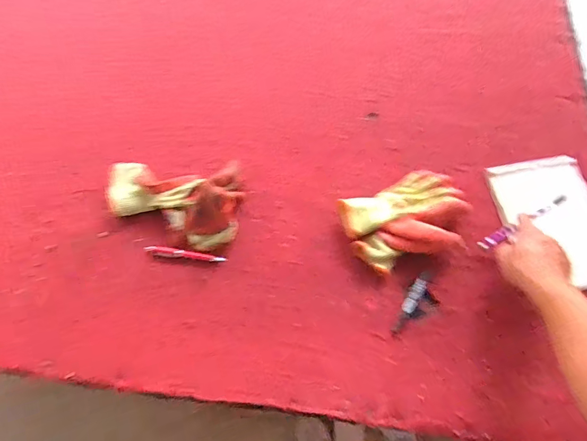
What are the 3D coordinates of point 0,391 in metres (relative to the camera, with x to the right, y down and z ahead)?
(-1.110, 0.649, 1.460)

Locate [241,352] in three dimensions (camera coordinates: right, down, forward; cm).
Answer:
(-9.1, 23.0, 67.1)

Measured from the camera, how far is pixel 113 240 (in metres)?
0.761

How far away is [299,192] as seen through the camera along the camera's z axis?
789 mm

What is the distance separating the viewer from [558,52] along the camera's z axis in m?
0.917

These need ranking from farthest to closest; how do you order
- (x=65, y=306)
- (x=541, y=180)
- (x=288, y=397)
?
1. (x=541, y=180)
2. (x=65, y=306)
3. (x=288, y=397)

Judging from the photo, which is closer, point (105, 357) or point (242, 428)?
point (105, 357)

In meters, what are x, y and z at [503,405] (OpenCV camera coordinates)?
(0.349, 0.307, 0.639)

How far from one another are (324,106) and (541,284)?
55.8 centimetres

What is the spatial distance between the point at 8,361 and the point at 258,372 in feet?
1.361

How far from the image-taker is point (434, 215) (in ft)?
2.377

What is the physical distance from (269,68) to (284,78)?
5.8cm

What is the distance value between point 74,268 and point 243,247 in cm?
32.3

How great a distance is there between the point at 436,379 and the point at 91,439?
4.550ft

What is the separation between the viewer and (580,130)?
32.26 inches

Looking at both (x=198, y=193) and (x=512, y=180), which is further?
(x=512, y=180)

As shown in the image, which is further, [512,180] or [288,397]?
[512,180]

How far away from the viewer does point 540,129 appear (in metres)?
0.812

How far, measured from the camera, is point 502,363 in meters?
0.664

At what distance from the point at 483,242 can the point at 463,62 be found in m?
0.498

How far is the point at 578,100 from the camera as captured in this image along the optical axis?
843 mm

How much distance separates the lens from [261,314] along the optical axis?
0.698 meters

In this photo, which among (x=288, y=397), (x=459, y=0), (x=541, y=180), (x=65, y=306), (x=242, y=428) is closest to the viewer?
(x=288, y=397)
